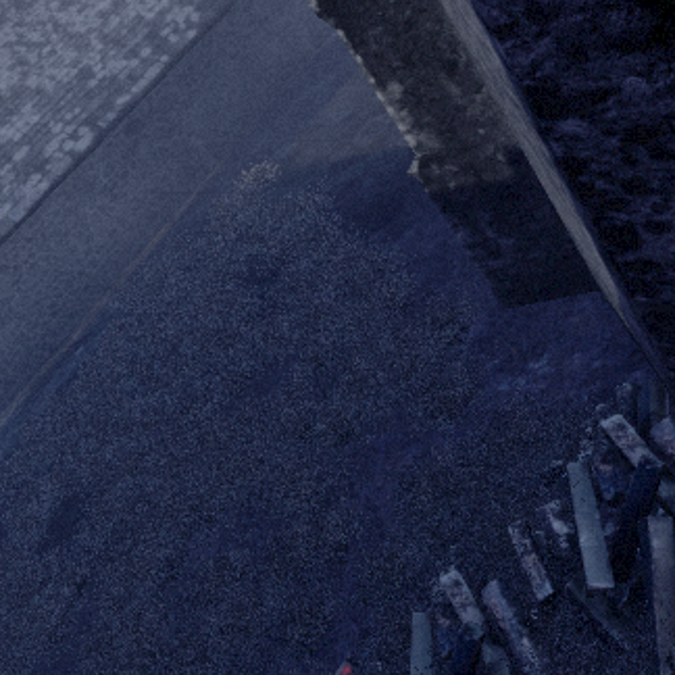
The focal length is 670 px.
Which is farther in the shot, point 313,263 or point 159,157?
point 159,157

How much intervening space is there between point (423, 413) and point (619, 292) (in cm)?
340

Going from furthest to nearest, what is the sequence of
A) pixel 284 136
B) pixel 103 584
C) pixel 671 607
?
pixel 284 136
pixel 103 584
pixel 671 607

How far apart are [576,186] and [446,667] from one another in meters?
4.10

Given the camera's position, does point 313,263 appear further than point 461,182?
Yes

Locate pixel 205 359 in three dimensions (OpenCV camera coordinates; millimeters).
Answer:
(-2261, 461, 12346)

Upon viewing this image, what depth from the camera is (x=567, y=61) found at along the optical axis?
305 centimetres

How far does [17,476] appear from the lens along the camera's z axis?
48.6 ft

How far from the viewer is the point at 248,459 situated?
938 cm

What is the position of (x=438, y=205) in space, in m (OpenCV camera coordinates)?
(1.18, -1.45, 7.62)

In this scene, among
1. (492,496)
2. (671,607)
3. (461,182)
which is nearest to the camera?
(671,607)

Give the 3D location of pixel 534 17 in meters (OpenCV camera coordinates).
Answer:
(0.88, -1.38, 2.99)

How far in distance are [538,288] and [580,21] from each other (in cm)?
533

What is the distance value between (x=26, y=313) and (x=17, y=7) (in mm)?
9635

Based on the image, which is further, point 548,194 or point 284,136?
point 284,136

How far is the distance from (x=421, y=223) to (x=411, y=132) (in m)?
4.46

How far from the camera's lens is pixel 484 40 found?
12.8ft

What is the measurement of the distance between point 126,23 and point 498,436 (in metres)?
20.4

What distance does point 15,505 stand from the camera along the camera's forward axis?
534 inches

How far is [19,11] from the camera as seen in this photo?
74.8 feet

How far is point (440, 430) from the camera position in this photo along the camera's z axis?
7.26m

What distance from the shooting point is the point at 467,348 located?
8163 mm

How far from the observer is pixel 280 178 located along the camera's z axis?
705 inches
